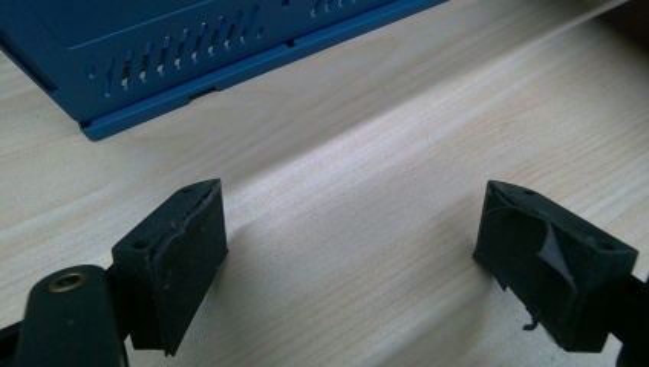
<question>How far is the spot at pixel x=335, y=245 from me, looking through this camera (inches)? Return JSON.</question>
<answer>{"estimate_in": 4.1}</answer>
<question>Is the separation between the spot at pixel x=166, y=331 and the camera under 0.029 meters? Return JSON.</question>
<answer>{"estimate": false}</answer>
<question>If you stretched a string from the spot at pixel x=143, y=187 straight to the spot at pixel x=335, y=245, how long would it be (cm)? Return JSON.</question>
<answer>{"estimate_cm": 7.0}</answer>
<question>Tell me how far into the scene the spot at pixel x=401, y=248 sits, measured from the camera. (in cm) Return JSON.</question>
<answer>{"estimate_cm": 10.3}</answer>
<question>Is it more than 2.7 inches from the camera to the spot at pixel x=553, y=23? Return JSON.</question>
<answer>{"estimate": true}</answer>
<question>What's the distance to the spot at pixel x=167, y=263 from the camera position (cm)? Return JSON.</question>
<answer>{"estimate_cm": 6.2}</answer>
